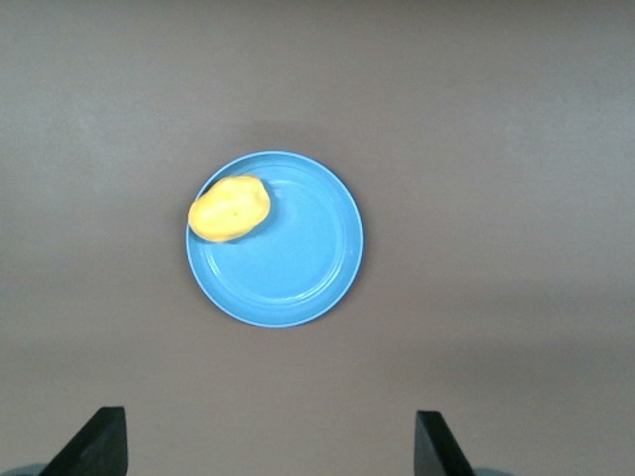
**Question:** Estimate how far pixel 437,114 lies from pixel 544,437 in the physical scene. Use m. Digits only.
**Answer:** 0.407

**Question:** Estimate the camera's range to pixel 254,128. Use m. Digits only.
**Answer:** 0.569

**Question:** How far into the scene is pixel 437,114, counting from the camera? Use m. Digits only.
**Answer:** 0.565

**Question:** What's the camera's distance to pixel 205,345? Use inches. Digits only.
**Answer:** 23.2

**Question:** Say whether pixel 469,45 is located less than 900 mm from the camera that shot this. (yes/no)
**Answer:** yes

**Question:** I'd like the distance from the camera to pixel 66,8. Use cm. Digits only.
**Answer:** 55.8

